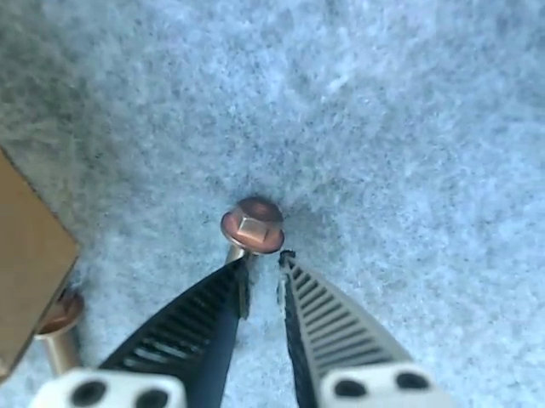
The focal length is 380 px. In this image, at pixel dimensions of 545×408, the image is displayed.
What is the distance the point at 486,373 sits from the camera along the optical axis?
179 mm

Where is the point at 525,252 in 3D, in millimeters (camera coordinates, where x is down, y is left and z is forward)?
(18, -95, 145)

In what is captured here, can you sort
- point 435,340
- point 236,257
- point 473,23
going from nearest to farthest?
point 473,23
point 236,257
point 435,340

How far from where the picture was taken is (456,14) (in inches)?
4.04

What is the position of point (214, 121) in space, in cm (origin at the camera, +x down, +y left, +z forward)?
(-2.4, 1.7, 11.1)

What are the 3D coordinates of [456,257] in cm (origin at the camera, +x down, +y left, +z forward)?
(2.0, -6.8, 14.3)

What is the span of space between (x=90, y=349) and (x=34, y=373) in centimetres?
2.8

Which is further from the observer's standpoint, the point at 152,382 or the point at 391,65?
the point at 391,65

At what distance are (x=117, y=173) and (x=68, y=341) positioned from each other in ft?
0.220

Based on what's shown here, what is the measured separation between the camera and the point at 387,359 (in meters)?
0.080

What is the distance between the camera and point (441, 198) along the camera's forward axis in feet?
0.427

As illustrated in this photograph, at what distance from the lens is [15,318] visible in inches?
3.68

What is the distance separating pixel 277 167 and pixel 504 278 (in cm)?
10.3

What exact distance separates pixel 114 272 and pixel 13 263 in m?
0.037

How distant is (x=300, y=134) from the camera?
0.115 m

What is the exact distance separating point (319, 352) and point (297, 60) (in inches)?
2.94

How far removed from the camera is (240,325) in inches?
5.97

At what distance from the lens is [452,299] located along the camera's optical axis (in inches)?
6.06

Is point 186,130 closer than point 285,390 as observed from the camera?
Yes

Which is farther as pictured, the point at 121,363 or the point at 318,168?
the point at 318,168

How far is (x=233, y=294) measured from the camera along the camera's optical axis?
113 mm

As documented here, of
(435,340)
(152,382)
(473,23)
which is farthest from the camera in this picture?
(435,340)

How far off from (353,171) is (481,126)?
0.041 metres
